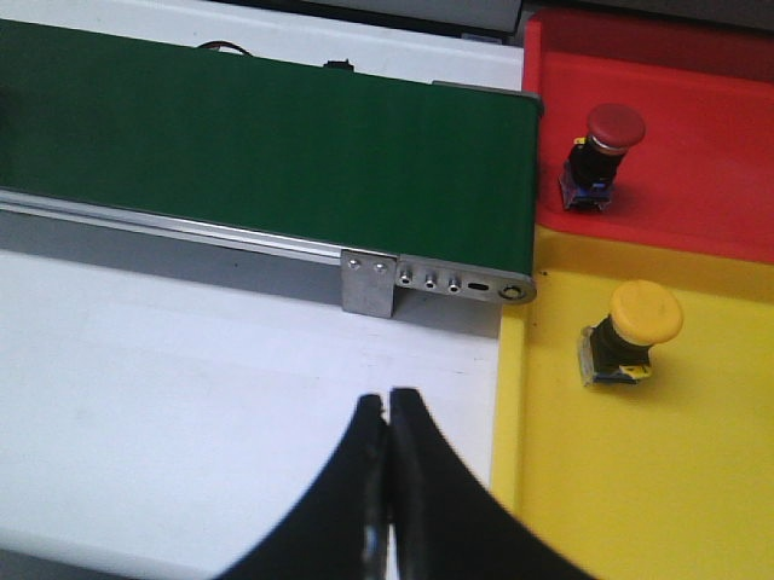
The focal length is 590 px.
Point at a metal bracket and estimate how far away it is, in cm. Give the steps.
Position in the image: (367, 272)
Endpoints: (342, 281), (393, 285)
Size in pixels = sqrt((393 - 342)^2 + (285 - 281)^2) = 51 px
Physical size ≈ 3.2 cm
Depth = focal length * physical size / size in pixels = 590 * 3.2 / 51 = 37.0 cm
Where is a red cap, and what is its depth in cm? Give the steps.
Position in the image: (617, 126)
Endpoints: (588, 126), (645, 126)
Size in pixels = 645 - 588 = 57 px
Physical size ≈ 3.6 cm
Depth = focal length * physical size / size in pixels = 590 * 3.6 / 57 = 37.3 cm
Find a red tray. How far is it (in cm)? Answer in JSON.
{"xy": [694, 186], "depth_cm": 46.9}
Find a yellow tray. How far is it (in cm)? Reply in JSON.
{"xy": [643, 480], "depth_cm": 34.4}
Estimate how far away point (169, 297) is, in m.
0.401
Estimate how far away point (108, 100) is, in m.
0.397
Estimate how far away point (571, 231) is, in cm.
40.2
